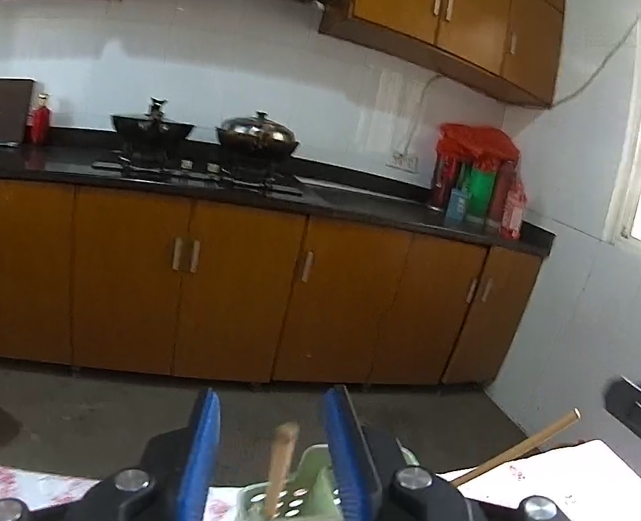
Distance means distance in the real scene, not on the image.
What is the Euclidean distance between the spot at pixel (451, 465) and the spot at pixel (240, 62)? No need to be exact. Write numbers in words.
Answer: One hundred eighty-three centimetres
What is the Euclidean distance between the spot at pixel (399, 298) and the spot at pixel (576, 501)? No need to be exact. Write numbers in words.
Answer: One hundred sixteen centimetres
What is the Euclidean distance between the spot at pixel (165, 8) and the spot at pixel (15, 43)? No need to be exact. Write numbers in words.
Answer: Sixty-nine centimetres
